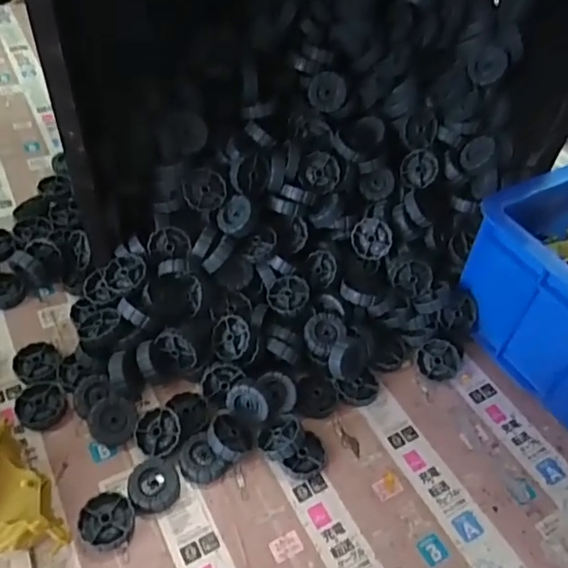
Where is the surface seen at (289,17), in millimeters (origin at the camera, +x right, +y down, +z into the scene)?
(5, -250, 519)

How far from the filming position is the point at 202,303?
1.651 feet

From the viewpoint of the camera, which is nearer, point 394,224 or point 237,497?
point 237,497

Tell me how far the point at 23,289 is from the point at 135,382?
0.165 metres

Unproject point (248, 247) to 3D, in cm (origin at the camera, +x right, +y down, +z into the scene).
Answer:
(-3.4, -3.4, 52.3)

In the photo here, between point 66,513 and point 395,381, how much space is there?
0.974 feet

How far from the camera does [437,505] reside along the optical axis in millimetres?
440

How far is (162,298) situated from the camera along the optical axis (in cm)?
50.0

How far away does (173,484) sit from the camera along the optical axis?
424 millimetres

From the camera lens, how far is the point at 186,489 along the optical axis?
431mm

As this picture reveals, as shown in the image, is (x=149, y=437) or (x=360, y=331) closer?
(x=149, y=437)

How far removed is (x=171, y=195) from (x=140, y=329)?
0.428 ft

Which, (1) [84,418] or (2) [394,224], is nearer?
(1) [84,418]

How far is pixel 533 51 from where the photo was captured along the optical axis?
506 millimetres

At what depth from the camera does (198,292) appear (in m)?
0.508

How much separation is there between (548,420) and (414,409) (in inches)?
4.66

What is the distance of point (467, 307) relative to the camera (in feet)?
1.769

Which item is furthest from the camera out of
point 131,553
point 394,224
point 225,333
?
point 394,224

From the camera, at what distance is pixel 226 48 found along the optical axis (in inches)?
20.83

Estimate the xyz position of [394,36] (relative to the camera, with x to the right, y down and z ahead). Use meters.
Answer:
(0.111, -0.247, 0.553)

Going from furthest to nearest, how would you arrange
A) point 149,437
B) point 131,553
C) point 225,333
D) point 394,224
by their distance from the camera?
1. point 394,224
2. point 225,333
3. point 149,437
4. point 131,553

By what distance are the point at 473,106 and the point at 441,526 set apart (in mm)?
384

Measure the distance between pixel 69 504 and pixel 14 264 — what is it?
0.239m
